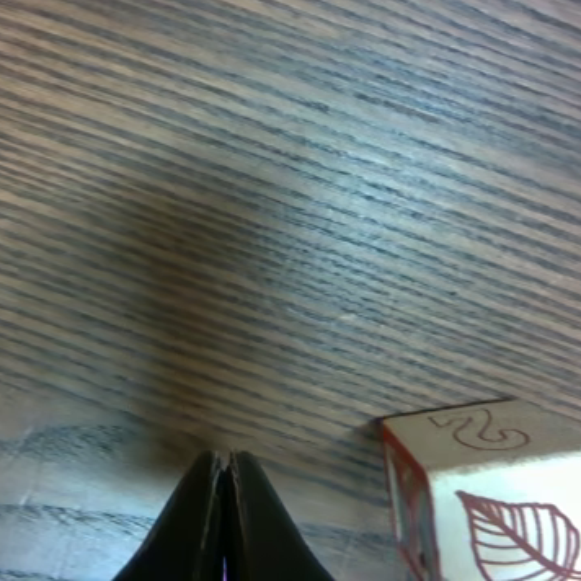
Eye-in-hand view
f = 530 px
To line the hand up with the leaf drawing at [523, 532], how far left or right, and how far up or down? right 0.049 m and down 0.000 m
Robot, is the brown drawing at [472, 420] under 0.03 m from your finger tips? no
